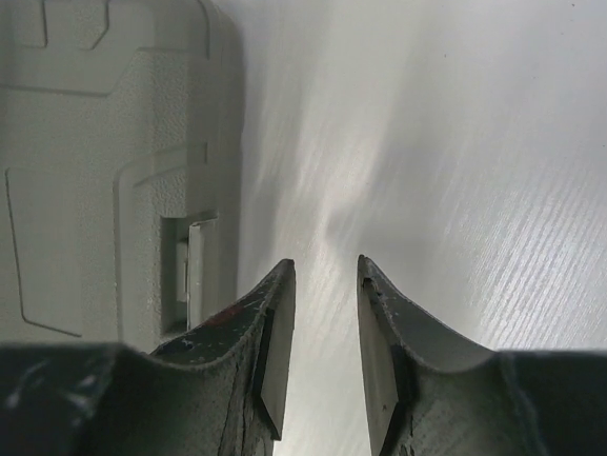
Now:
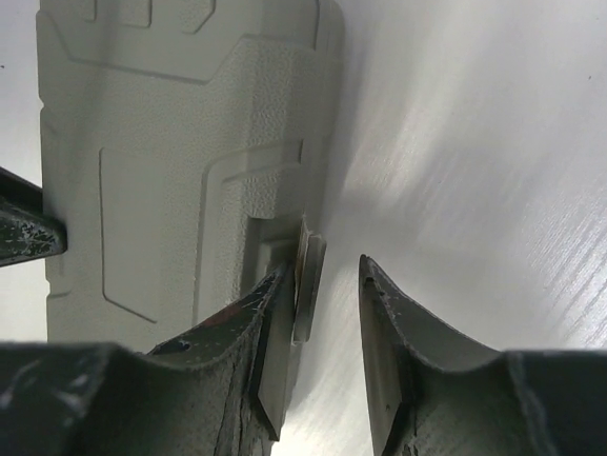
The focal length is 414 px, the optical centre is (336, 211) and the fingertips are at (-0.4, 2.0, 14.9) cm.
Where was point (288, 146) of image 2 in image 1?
[193, 149]
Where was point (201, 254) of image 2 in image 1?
[120, 259]
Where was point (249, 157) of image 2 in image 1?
[156, 161]
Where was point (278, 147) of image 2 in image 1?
[183, 150]
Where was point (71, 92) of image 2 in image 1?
out of view
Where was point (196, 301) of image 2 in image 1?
[119, 307]
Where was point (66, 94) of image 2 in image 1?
out of view
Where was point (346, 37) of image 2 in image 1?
[238, 46]
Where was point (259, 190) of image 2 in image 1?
[169, 190]
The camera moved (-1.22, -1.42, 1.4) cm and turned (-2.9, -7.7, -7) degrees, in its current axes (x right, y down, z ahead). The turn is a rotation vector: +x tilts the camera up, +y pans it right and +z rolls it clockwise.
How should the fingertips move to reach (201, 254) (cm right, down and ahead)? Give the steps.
In image 1: (120, 259)
Lens distortion: small
With the camera's turn undone = (120, 259) rotated by (2.9, 7.7, 7) degrees = (184, 214)
Shift in y = 214 − 254 = -40 px
Pixels from centre = 214 − 211 = 3 px
Depth = (focal length × move down − pixels from centre × move ahead) / shift = (414 × (-1.42) − 3 × 1.4) / (-40) = (-587.88 − 4.2) / (-40) = -592.08 / (-40) = 14.8 cm
Right of the camera = (x − centre x) × depth / focal length = (201 − 336) × 14.8 / 414 = -4.8 cm
Down from the camera = (y − centre y) × depth / focal length = (254 − 211) × 14.8 / 414 = 1.5 cm
Offset = (right, down, depth) − fingertips = (-4.8, 1.5, 14.8) − (-0.4, 2.0, 14.9) = (-4.4, -0.5, -0.1) cm
Would the fingertips close on that exact spot? maybe
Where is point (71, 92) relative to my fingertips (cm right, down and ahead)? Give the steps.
In image 1: out of view, so can't triangulate
Depth by eye ≈ 15.4 cm
Right of the camera ≈ -10.0 cm
Down from the camera ≈ -4.5 cm
Offset = (right, down, depth) − fingertips = (-10.0, -4.5, 15.4) − (-0.4, 2.0, 14.9) = (-9.6, -6.5, 0.5) cm
Would the fingertips close on that exact spot? no
